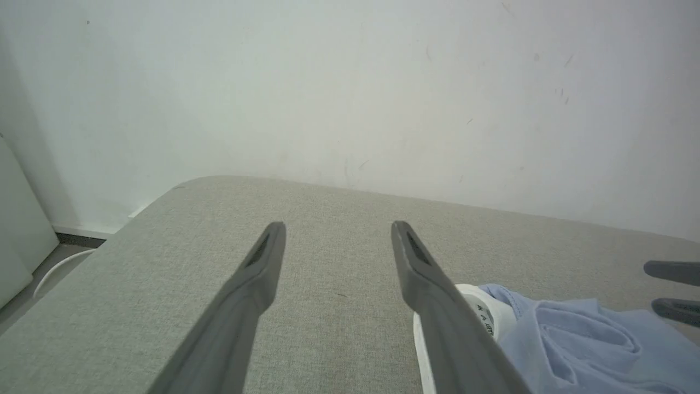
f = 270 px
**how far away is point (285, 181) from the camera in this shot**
around 49.8 centimetres

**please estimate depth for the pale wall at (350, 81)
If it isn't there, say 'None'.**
around 53.8 centimetres

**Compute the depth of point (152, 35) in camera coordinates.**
around 50.7 centimetres

